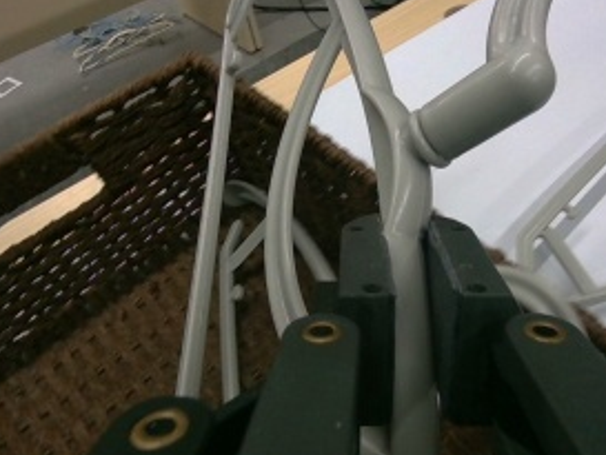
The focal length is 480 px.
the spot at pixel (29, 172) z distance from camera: 0.283 m
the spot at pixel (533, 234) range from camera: 0.293 m
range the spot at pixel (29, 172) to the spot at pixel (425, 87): 0.325 m
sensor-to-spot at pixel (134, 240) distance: 0.348 m
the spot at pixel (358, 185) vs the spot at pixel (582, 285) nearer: The spot at pixel (358, 185)
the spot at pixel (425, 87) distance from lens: 0.443 m
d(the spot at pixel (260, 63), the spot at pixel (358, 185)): 1.639 m
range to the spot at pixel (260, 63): 1.751 m
